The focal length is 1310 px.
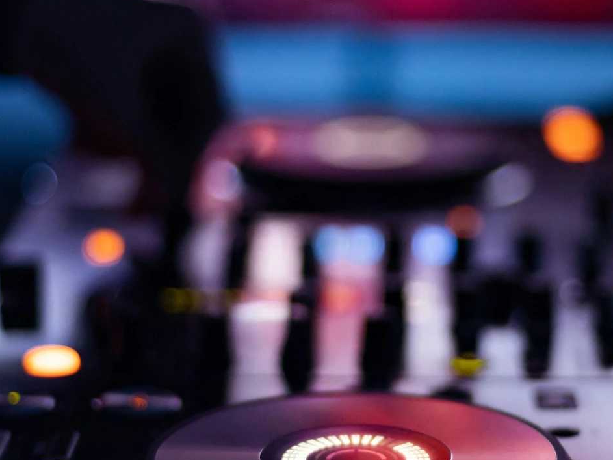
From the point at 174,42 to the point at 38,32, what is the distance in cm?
12

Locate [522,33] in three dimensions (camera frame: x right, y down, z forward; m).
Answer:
(0.36, -0.32, 2.15)

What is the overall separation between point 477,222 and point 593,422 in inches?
18.3

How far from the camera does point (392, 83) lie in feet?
7.45

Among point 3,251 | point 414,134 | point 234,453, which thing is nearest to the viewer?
point 234,453

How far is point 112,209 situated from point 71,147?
0.24 m

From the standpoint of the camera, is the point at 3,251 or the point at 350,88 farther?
the point at 350,88

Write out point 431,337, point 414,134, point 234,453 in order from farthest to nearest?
point 414,134 > point 431,337 > point 234,453

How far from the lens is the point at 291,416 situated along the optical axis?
70cm

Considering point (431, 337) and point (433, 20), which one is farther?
point (433, 20)

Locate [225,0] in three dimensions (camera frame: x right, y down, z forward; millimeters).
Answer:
(-133, -377, 2166)

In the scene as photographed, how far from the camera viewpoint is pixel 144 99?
47.6 inches

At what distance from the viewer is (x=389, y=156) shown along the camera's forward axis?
136 centimetres

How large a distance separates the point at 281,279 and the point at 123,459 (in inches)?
14.3

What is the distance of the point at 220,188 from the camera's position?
1.34 meters

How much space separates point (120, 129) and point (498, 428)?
61 cm

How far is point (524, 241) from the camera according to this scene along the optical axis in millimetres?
1040

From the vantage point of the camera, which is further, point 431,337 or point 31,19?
point 31,19

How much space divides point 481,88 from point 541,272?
1.27 metres

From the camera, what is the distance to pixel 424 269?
1059 mm

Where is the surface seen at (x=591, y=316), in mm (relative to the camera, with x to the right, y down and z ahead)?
(206, 62, 937)

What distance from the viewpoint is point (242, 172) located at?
1.31 meters

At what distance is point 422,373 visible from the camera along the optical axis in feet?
2.75
